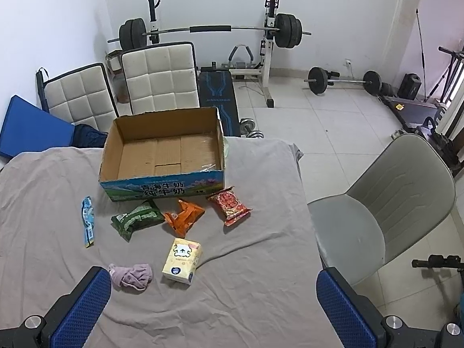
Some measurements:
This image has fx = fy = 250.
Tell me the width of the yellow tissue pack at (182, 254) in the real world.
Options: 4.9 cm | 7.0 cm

7.0 cm

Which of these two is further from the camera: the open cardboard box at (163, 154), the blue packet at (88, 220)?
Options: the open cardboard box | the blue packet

the open cardboard box

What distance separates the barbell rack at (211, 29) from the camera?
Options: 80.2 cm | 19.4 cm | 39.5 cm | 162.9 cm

162.9 cm

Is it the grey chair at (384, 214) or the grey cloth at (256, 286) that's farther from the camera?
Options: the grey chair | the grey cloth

the grey chair

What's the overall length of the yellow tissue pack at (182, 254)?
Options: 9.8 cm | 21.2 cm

9.8 cm

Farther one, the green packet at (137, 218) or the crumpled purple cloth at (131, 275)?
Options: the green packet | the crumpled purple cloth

the green packet

